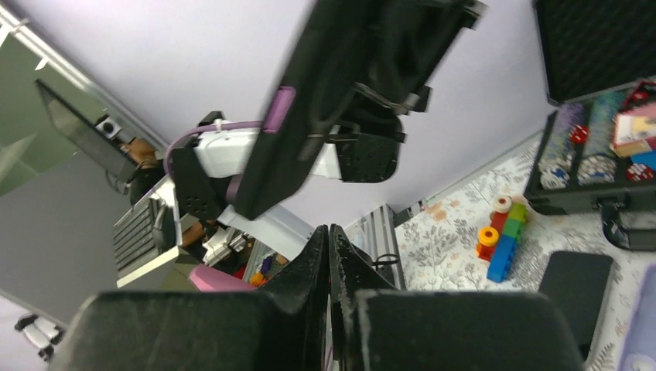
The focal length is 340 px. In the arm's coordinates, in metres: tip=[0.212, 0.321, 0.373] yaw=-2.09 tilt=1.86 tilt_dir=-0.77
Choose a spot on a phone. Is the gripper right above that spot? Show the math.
Phone: at (575, 284)
Spot straight below the gripper: (329, 230)
Offset right in the image ~ 0.091 m
Offset up in the image ~ 0.184 m (measured in the arm's xy plane; from this camera angle, the point appears below the landing spot)
Image right, in the arm's axes = (cos(yaw), sin(yaw)) = (cos(-2.09), sin(-2.09)) = (-0.496, -0.868)
Image up, in the arm's axes = (-sin(yaw), cos(yaw)) = (0.868, -0.496)
Move = offset right * image right + offset up * image up = 0.091 * (-0.496, -0.868) + 0.184 * (0.868, -0.496) = (0.115, -0.170) m
Target = tip + move = (0.212, 0.321) + (0.115, -0.170) = (0.327, 0.151) m
Distance to move = sqrt(0.115**2 + (-0.170)**2) = 0.205 m
Lined up (within 0.02 m)? 0.205 >= 0.02, so no
